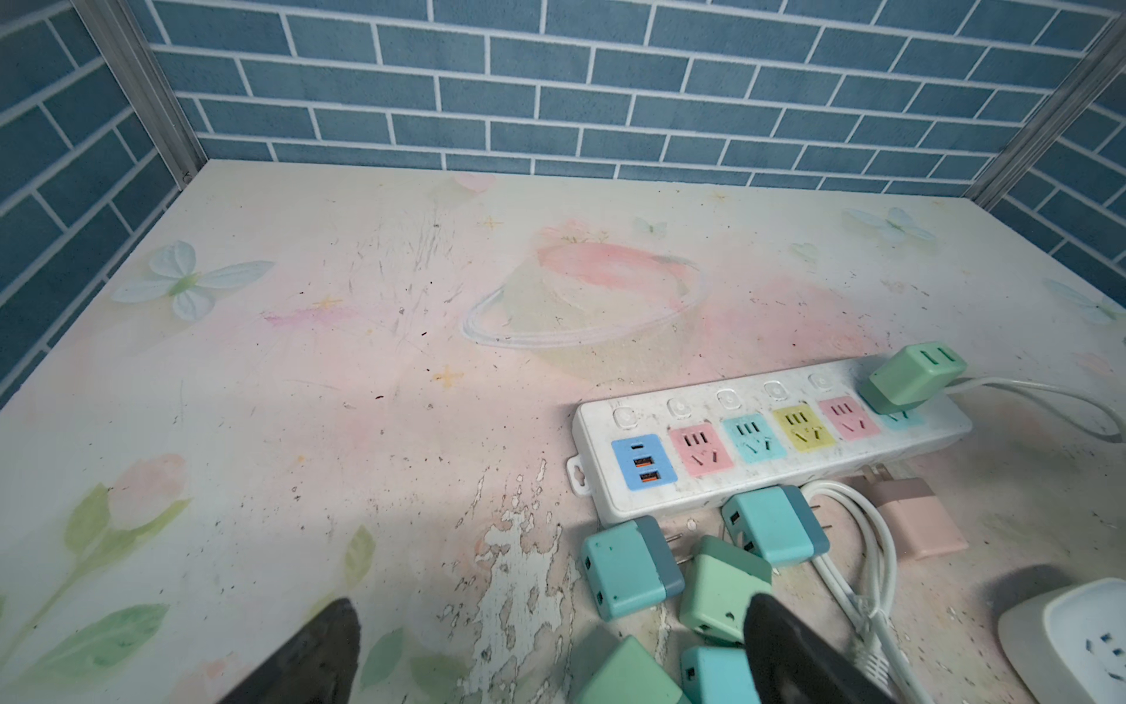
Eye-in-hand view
If the robot picked up the teal plug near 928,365, it would carry it to the white power strip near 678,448 by moving it to the left in the frame.
The side of the image the pale blue rounded socket block near 627,561 must move toward to reach the teal plug is the right.
Considering only the image's vertical axis, the way the pale blue rounded socket block near 627,561 lies from the teal plug is down.
In image terms, the vertical direction the white power strip must move to reach the pale blue rounded socket block near 627,561 is down.
